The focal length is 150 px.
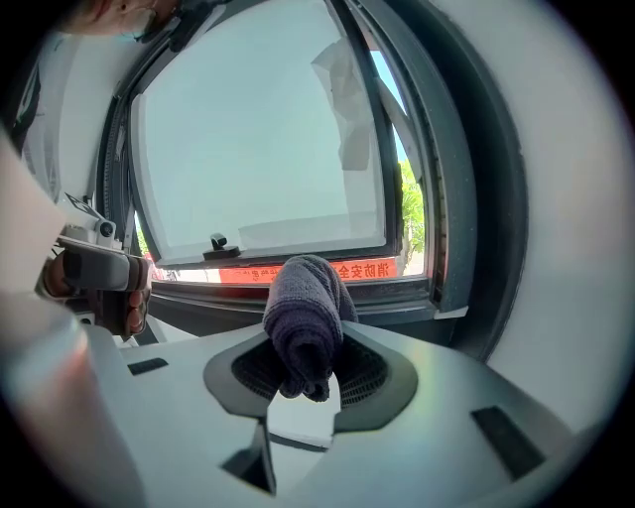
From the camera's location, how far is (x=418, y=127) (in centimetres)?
8.9

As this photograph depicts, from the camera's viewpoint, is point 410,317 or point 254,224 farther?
point 254,224

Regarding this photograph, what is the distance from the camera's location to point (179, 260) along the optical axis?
1.324 feet

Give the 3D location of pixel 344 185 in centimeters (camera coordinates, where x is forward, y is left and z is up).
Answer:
(26.4, -5.1, 12.2)

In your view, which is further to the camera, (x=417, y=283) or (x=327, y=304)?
(x=417, y=283)

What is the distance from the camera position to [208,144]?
0.271m

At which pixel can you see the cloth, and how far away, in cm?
(302, 319), 6.2 cm

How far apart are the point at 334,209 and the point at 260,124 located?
23.8 cm

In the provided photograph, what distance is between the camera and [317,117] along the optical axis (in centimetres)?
22.5

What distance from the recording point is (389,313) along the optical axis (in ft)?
0.368

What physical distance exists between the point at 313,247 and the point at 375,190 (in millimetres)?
163

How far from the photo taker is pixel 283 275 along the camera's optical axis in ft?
0.280

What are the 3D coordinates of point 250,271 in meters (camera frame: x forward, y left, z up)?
(0.336, 0.158, -0.050)

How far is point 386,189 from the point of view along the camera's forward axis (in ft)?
0.703

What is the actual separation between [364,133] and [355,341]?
22.0cm

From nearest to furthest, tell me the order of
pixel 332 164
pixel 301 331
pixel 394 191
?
pixel 301 331
pixel 394 191
pixel 332 164

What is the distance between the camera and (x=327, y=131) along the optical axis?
0.232 metres

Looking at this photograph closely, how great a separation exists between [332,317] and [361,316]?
0.061m
